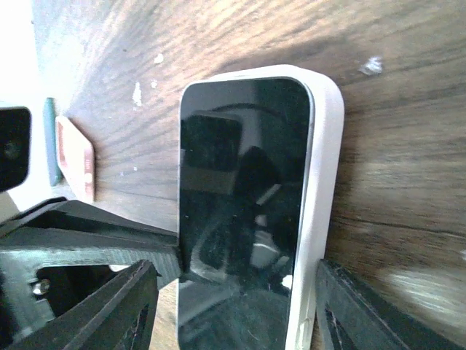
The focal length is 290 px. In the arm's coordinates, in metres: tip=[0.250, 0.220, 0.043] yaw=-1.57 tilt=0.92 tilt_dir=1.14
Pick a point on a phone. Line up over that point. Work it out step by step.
Phone: pixel (261, 131)
Spot straight below the gripper: (264, 267)
Offset right in the picture ≈ -0.001 m
Offset up in the picture ≈ 0.049 m
Picture right, in the arm's axes = (cos(yaw), sin(yaw)) = (cos(-1.57), sin(-1.57)) = (0.001, -1.000)
Picture up, in the arm's axes = (-sin(yaw), cos(yaw)) = (1.000, 0.001)
Move = offset right × picture right + offset up × picture up = -0.001 × (0.001, -1.000) + 0.049 × (1.000, 0.001) = (0.049, 0.001) m
Goal = tip + move = (0.250, 0.220) + (0.049, 0.001) = (0.299, 0.221) m
Distance to move = √(0.049² + 0.001²) = 0.049 m
Already lined up (within 0.02 m)? 0.049 ≥ 0.02, so no
